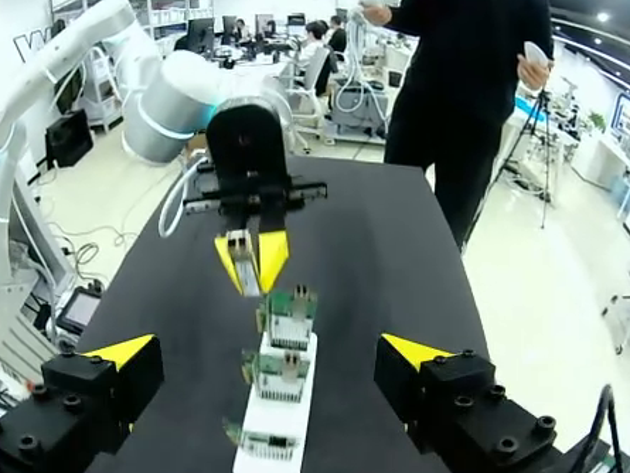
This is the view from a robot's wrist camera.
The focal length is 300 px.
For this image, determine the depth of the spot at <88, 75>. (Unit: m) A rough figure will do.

Estimated at 2.3 m.

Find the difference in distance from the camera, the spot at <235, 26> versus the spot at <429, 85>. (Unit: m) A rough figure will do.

That's about 1.8 m.

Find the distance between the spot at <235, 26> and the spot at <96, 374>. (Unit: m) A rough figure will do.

I get 3.5 m.

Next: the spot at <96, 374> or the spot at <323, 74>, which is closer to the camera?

the spot at <96, 374>

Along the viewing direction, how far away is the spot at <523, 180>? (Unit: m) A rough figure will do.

Looks like 2.5 m.

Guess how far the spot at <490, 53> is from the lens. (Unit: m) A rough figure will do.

Roughly 0.6 m from the viewpoint.

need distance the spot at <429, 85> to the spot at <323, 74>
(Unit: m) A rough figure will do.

Roughly 2.1 m in a straight line.

